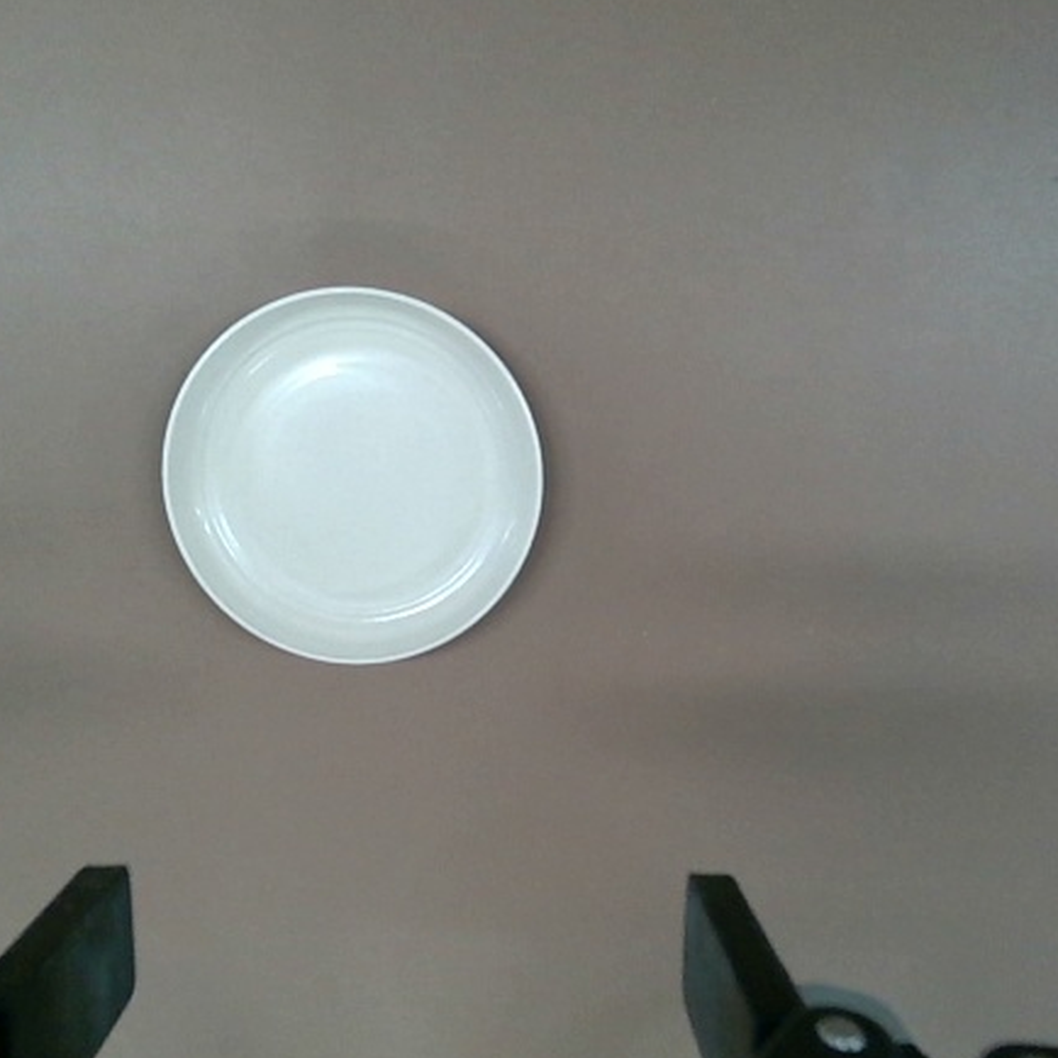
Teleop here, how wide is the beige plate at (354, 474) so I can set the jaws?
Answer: 20 centimetres.
